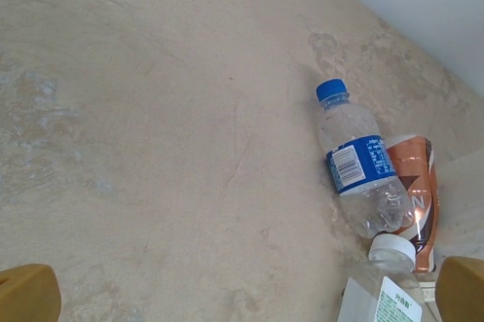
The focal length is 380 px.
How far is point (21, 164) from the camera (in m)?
0.229
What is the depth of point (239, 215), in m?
0.306
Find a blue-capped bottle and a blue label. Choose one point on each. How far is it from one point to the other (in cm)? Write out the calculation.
Blue-capped bottle: at (375, 203), depth ≈ 34.1 cm
Blue label: at (359, 161), depth ≈ 34.6 cm
Offset across the image ≈ 4.0 cm
Depth offset = 34.6 - 34.1 = 0.5 cm
Straight-line distance = sqrt(offset across the image^2 + depth offset^2) = sqrt(4.0^2 + 0.5^2) = 4.0 cm
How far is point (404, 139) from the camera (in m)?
0.392
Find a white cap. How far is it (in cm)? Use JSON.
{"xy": [386, 240], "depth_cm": 35.4}
